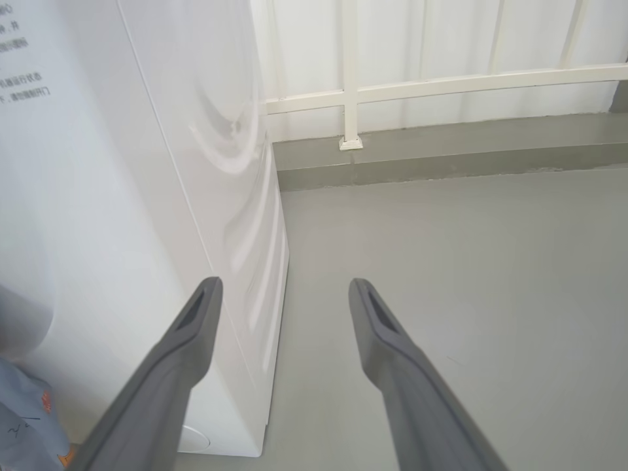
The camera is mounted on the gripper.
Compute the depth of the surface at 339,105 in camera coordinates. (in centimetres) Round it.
approx. 106 cm

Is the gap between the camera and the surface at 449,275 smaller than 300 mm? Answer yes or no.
no

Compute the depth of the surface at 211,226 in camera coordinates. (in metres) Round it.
approx. 0.28 m

